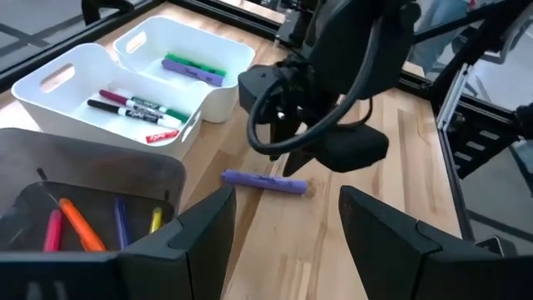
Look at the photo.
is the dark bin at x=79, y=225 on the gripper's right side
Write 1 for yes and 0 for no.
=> 0
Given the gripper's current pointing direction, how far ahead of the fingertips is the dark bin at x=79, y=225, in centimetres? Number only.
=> 14.7
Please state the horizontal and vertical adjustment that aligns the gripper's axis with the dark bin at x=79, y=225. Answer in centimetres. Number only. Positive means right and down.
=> [-21.5, 11.8]
